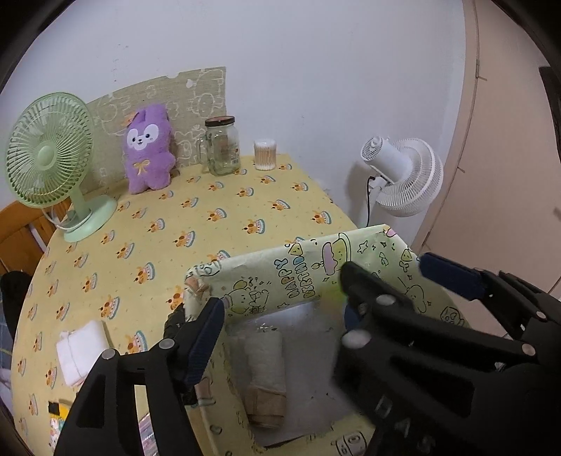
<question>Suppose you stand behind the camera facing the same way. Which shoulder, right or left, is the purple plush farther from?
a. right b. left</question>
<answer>a</answer>
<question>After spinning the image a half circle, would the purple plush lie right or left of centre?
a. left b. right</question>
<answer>b</answer>
